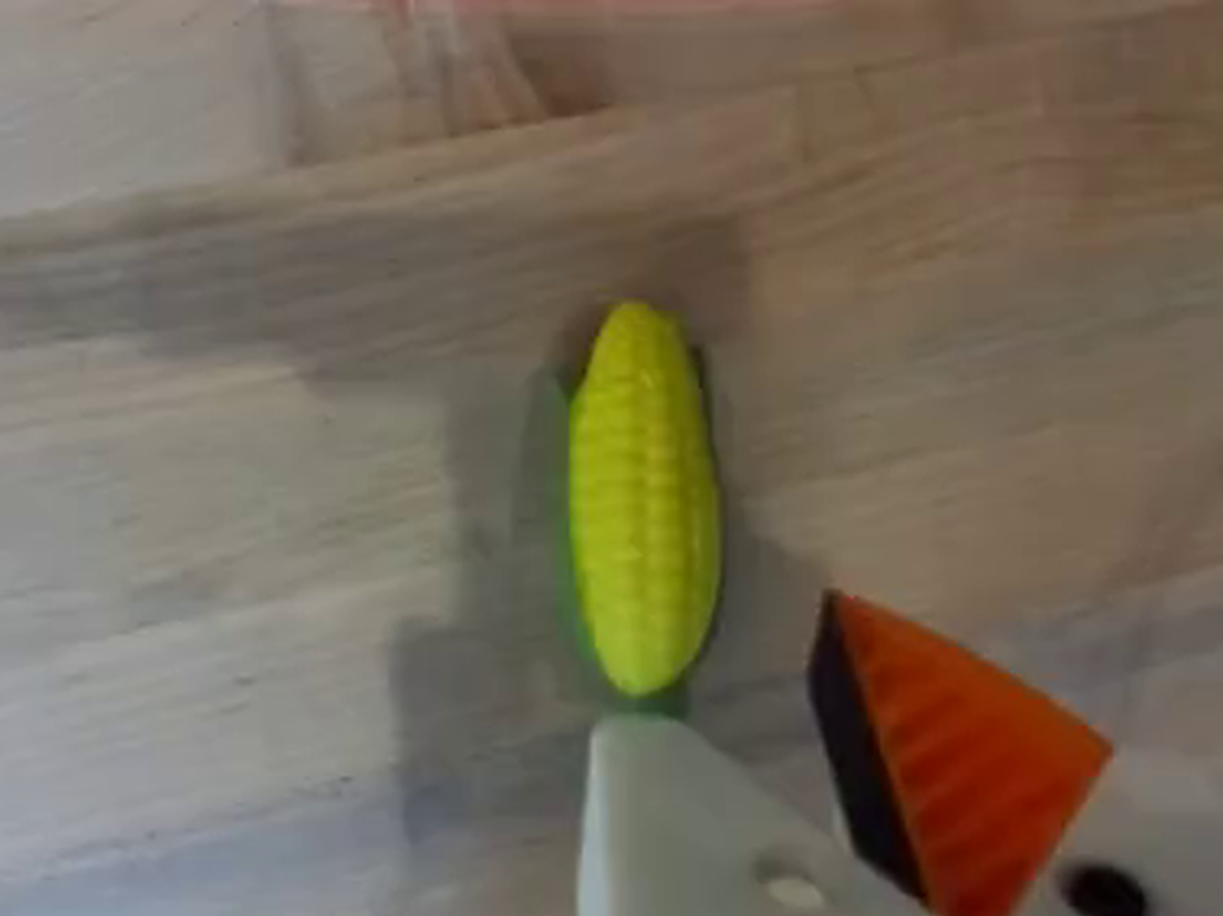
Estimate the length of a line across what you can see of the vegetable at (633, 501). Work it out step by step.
Actual size ~ 3.4 cm
Endpoints: (567, 501), (723, 501)
Size in pixels = 723 - 567 = 156 px
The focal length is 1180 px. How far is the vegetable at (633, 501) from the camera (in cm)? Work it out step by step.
Distance from the camera = focal length * actual size / size in pixels = 1180 * 3.4 / 156 = 25.7 cm
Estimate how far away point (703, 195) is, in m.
0.27
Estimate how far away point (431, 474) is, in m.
0.27
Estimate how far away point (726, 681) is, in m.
0.29
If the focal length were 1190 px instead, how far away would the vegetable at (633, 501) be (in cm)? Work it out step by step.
Distance from the camera = focal length * actual size / size in pixels = 1190 * 3.4 / 156 = 25.9 cm
